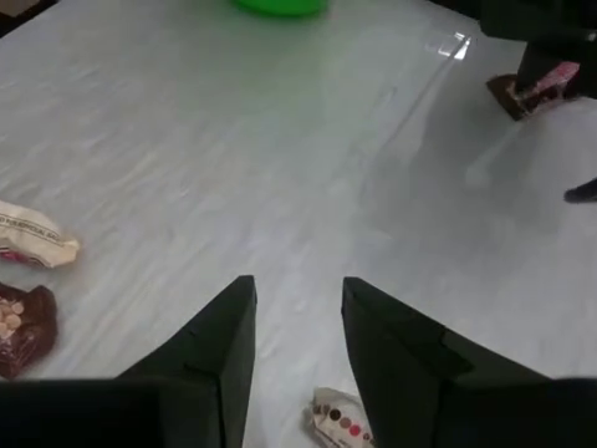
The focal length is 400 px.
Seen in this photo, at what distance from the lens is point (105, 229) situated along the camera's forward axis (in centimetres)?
20.8

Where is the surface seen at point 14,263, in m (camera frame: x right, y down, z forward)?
(-0.141, 0.020, 0.188)

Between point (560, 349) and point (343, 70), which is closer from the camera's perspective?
point (560, 349)

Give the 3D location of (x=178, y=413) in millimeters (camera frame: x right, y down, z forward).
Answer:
(-12, 19, 40)

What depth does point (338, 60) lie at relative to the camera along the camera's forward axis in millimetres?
328

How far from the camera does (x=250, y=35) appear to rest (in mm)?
321

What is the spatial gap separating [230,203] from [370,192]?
0.089m

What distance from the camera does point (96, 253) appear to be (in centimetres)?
20.0

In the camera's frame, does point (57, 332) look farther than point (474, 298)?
No

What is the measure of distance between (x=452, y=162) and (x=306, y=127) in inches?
4.12

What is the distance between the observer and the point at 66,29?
0.280m

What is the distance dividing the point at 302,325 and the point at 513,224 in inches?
6.32

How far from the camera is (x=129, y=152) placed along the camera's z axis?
0.779ft

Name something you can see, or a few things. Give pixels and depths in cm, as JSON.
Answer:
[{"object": "small cream candy", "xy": [340, 422], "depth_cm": 17.0}]

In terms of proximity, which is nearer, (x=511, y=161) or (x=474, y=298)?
(x=474, y=298)

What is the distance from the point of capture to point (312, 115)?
0.947 feet

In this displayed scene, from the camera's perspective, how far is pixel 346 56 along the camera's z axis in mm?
333

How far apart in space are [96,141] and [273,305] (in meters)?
0.147
